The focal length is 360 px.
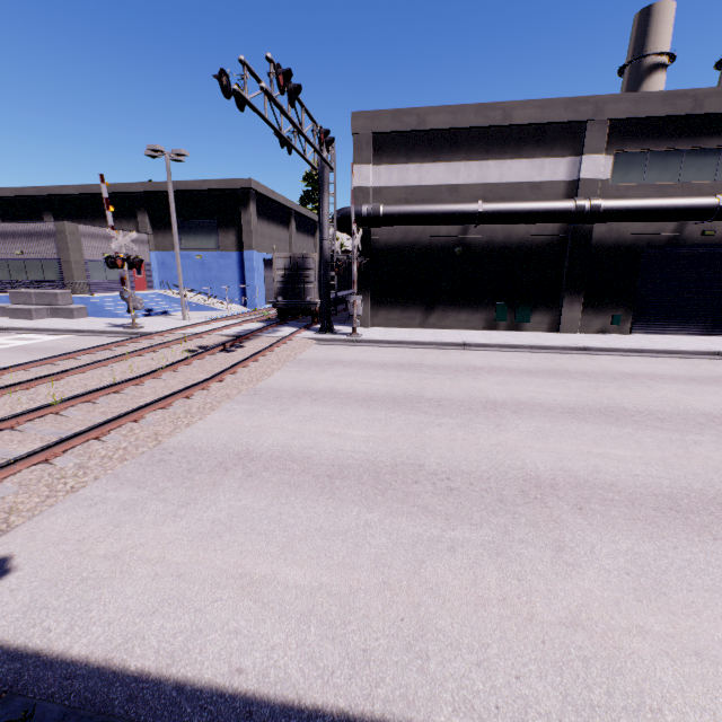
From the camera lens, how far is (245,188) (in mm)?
30375

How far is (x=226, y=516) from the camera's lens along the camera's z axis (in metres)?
4.94

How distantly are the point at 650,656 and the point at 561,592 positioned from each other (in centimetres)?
77

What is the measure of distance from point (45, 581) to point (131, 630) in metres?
1.36

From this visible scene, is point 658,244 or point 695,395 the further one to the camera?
point 658,244

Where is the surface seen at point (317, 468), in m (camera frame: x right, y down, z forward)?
(-0.74, 1.84, 6.16)

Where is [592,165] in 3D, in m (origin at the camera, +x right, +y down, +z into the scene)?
(10.96, -9.25, 17.06)

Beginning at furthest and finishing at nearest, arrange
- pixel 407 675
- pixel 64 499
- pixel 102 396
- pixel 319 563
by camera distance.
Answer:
pixel 102 396 → pixel 64 499 → pixel 319 563 → pixel 407 675

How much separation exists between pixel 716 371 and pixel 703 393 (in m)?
3.58

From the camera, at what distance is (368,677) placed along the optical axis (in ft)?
9.75

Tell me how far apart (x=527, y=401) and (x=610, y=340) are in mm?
10822

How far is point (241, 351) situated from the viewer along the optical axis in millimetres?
14688

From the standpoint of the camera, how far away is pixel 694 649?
321cm

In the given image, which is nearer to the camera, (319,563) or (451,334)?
(319,563)

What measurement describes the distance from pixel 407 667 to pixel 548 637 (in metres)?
1.35

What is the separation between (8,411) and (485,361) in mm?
14129

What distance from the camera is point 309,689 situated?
2881 mm

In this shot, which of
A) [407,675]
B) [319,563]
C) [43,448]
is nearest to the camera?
[407,675]

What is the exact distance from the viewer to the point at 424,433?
7.54 meters

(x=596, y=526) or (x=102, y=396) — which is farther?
(x=102, y=396)

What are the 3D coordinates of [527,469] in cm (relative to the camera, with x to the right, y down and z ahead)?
(284, 186, 616)

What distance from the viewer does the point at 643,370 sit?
12672mm

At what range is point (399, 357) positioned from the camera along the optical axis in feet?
47.8
